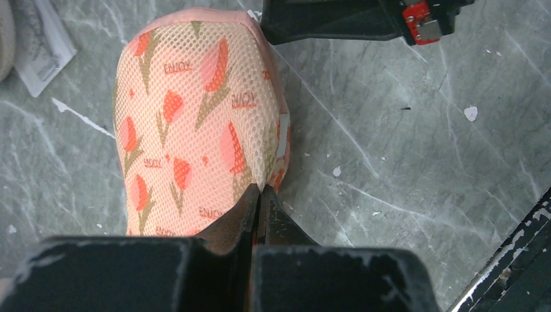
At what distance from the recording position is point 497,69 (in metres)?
0.195

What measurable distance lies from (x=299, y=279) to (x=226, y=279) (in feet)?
0.072

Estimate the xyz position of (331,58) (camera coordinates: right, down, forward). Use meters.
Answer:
(0.045, -0.079, 0.222)

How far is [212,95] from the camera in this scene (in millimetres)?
160

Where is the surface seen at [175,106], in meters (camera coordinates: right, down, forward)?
(-0.062, -0.032, 0.174)

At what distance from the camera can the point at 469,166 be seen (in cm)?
20.8

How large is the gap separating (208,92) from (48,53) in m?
0.239

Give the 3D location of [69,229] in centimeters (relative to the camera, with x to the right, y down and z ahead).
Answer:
(-23.5, 8.2, 31.8)

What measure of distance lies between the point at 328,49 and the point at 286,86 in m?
0.043

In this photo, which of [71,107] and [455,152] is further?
[71,107]

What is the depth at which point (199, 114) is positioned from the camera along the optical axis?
167 millimetres

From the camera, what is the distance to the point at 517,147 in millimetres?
199

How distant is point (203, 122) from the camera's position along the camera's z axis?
0.547ft

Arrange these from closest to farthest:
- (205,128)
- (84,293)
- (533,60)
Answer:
(84,293), (205,128), (533,60)

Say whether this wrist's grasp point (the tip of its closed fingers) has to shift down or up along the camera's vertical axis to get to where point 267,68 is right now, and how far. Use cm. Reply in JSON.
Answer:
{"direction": "up", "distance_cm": 6.6}

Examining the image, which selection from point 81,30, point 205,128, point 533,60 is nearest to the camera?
point 205,128

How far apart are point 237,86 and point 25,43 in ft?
0.953

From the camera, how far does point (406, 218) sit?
0.225m

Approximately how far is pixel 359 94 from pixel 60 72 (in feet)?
0.991

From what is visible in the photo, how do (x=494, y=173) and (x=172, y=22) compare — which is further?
(x=494, y=173)

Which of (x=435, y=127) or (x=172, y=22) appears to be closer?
(x=172, y=22)

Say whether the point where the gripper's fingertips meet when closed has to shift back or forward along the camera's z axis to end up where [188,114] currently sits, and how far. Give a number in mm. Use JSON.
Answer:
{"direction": "forward", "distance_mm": 21}

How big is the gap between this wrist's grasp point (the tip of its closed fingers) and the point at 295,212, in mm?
106

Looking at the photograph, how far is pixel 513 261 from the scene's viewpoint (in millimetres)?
209

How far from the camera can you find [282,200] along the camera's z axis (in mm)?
249

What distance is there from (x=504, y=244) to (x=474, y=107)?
0.349ft

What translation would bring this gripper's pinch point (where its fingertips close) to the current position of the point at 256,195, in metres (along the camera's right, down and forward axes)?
(-0.002, -0.001, -0.026)
